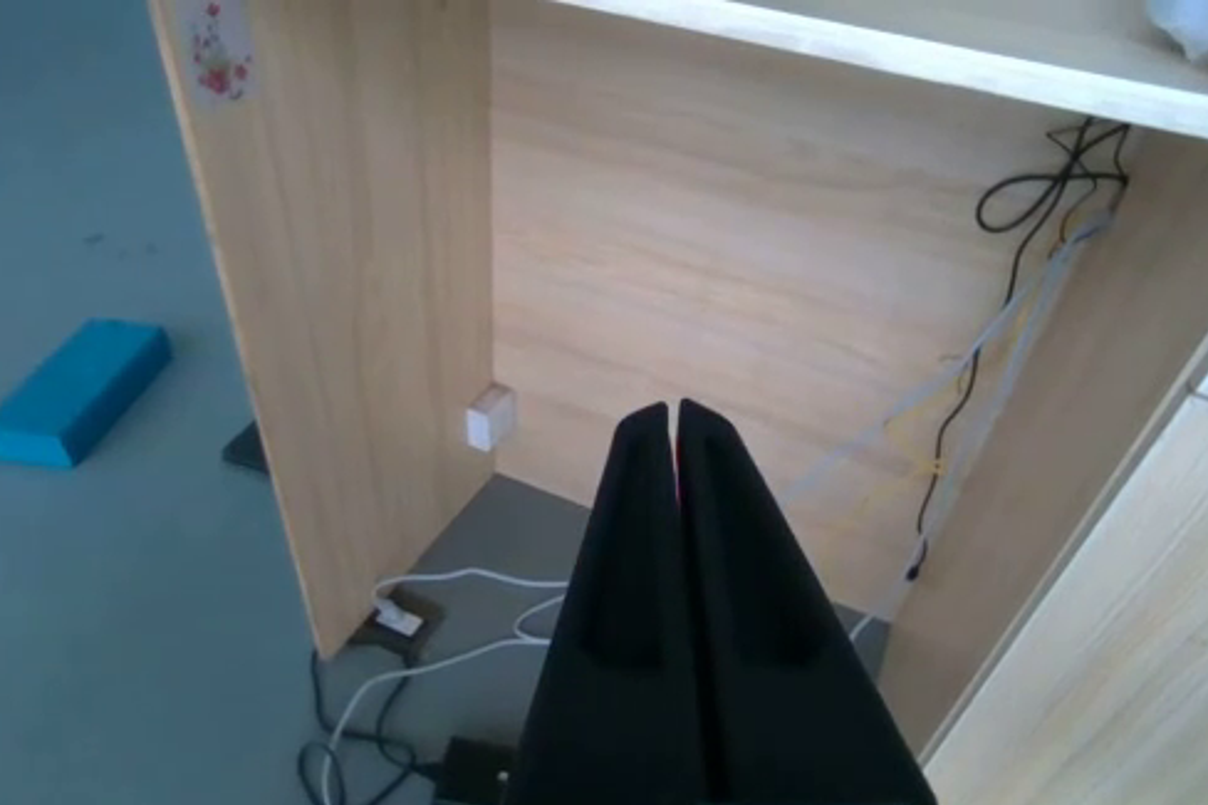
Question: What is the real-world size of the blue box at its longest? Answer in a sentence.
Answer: The longest visible dimension of the blue box is 0.34 m.

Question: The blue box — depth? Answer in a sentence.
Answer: Seen from the camera, the blue box lies at a depth of 1.42 m.

